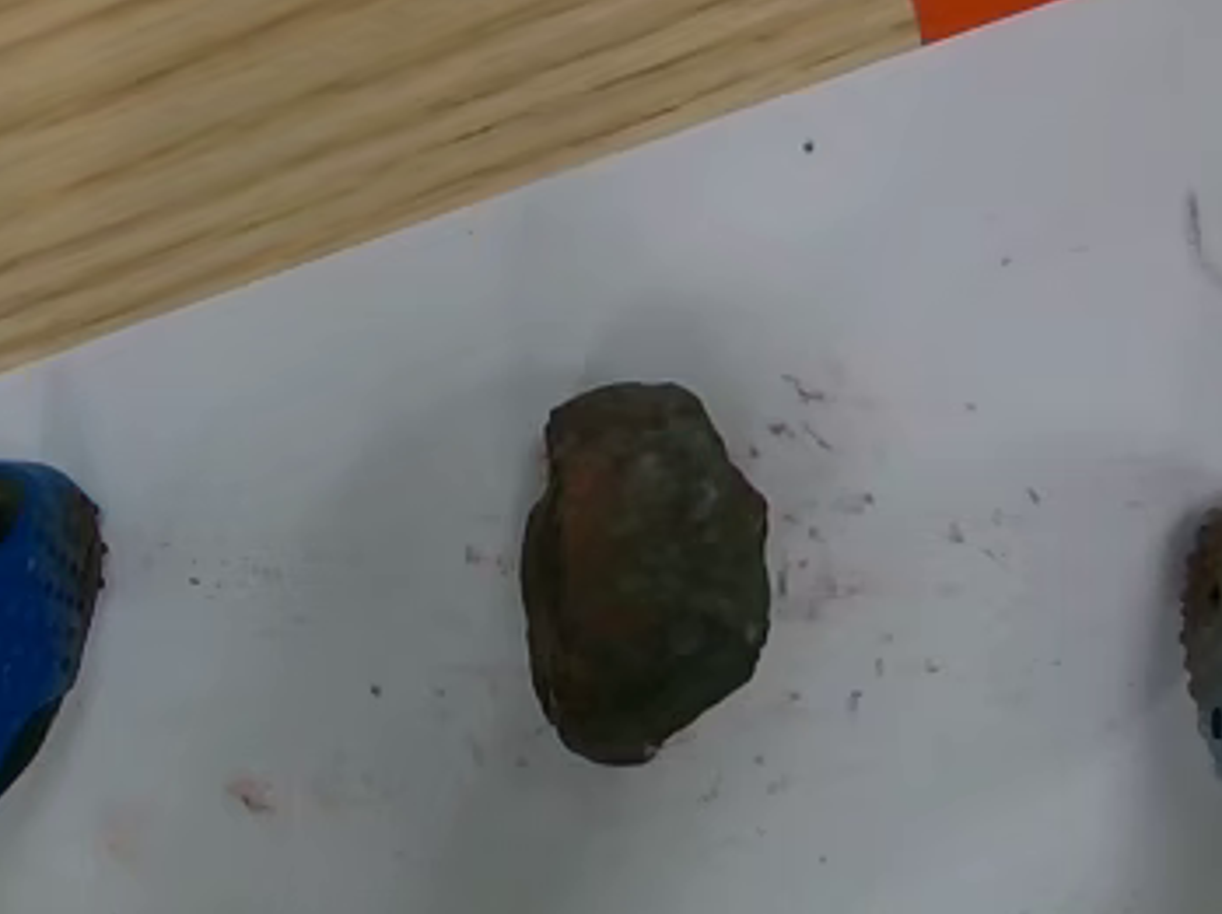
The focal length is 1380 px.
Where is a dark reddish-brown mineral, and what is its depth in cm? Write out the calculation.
Pixel: (649, 530)
Opposite edges: (646, 386), (646, 758)
Size in pixels = 758 - 386 = 372 px
Actual size ≈ 3.0 cm
Distance from the camera = focal length * actual size / size in pixels = 1380 * 3.0 / 372 = 11.1 cm
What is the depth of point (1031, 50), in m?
0.107
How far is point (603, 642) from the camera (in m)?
0.104
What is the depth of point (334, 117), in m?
0.110
